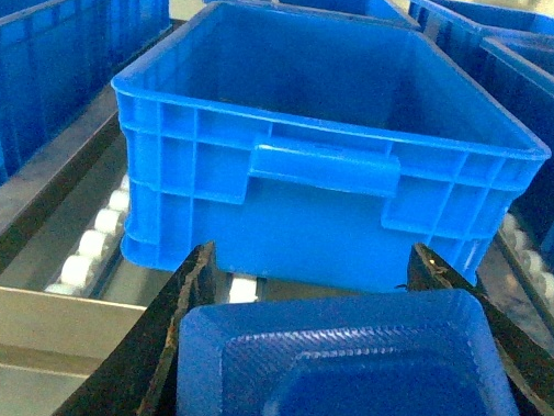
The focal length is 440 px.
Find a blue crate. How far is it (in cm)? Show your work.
Pixel: (319, 146)
Endpoints: (121, 127), (536, 171)
Span in pixels = sqrt((536 - 121)**2 + (171 - 127)**2) = 417 px
Physical span ~ 29.4 cm
Distance from the camera = focal length * physical span / span in pixels = 440 * 29.4 / 417 = 31.0 cm
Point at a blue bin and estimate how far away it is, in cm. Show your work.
Pixel: (414, 355)
Endpoints: (179, 353), (497, 353)
Span in pixels = 497 - 179 = 318 px
Physical span ~ 4.6 cm
Distance from the camera = focal length * physical span / span in pixels = 440 * 4.6 / 318 = 6.4 cm
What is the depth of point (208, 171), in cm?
32.5
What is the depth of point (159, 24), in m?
1.033
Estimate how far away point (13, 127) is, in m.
0.450
